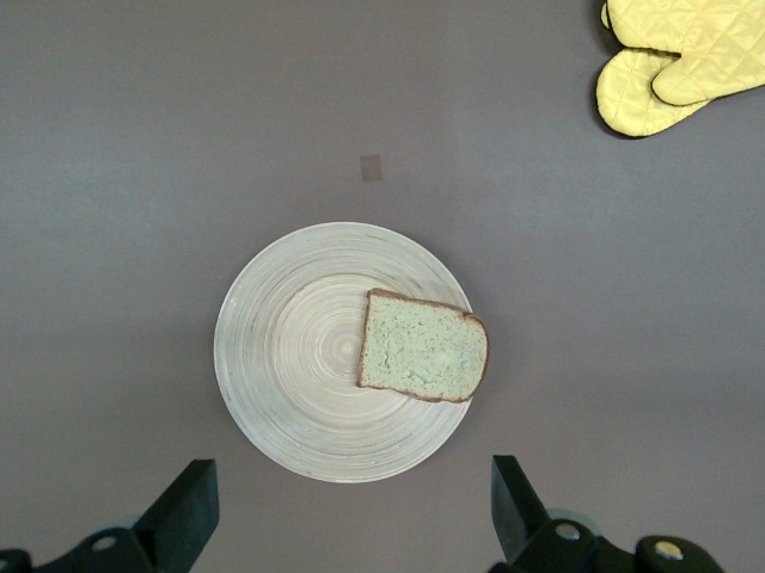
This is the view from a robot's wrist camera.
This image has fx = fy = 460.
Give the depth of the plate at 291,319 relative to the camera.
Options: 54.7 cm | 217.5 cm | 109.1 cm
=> 54.7 cm
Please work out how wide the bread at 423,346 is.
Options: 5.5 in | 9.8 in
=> 5.5 in
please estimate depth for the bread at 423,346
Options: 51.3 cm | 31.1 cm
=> 51.3 cm
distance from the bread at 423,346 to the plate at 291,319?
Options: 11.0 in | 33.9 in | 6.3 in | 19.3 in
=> 6.3 in
